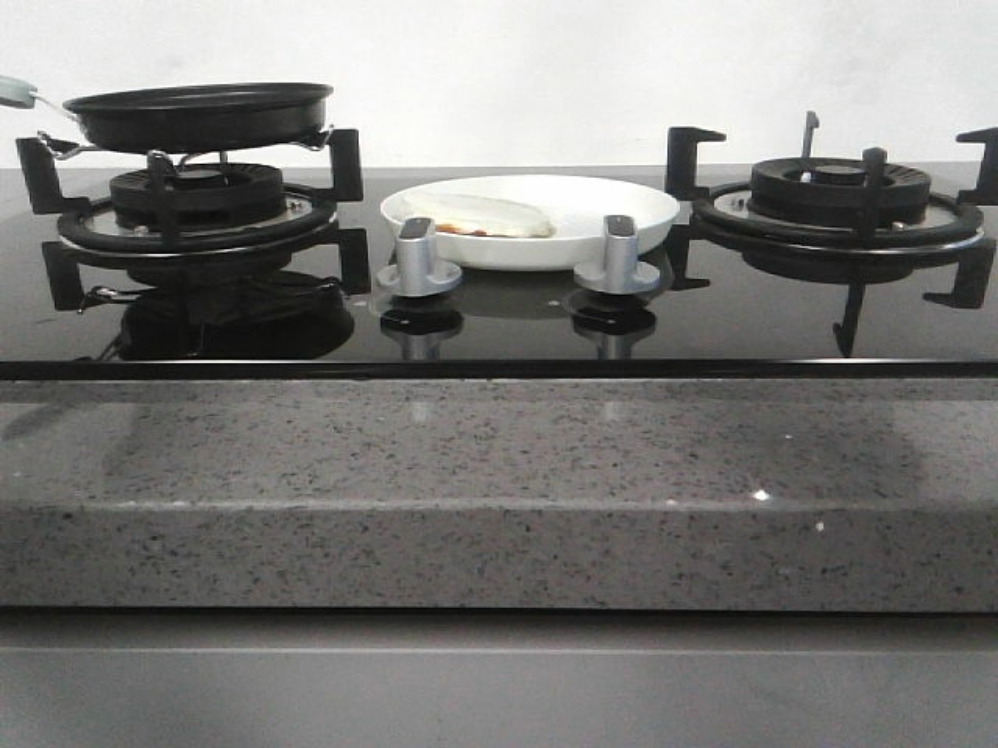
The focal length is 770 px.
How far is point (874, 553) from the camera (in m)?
0.24
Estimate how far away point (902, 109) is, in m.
0.76
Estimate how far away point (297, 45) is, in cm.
75.0
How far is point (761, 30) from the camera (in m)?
0.74
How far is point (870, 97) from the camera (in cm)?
75.6
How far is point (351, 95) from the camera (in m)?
0.77
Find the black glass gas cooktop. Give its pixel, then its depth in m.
(512, 314), 0.411 m
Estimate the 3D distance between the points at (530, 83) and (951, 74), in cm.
41.0
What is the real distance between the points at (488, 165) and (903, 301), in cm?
46.8
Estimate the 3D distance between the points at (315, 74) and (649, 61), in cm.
32.7
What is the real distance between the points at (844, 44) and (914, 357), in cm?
34.3
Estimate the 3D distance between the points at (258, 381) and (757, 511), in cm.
19.7
